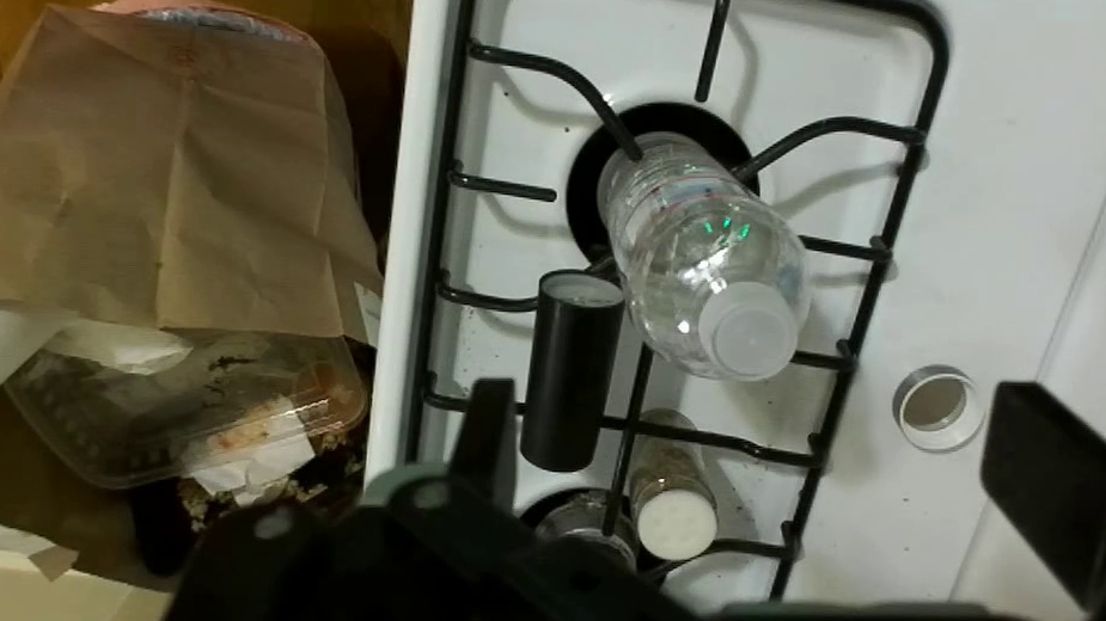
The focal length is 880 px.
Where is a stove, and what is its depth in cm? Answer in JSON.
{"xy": [903, 47], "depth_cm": 41.6}
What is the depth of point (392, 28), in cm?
118.9
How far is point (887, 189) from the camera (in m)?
0.440
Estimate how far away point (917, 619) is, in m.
0.095
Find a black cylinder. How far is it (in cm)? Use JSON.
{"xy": [579, 319], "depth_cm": 39.3}
